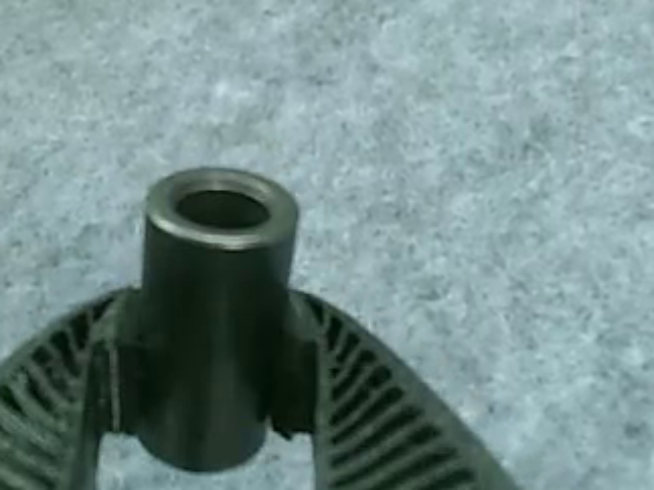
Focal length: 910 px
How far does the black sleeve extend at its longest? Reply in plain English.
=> The actual length of the black sleeve is close to 3.9 cm.
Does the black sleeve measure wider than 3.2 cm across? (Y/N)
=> N
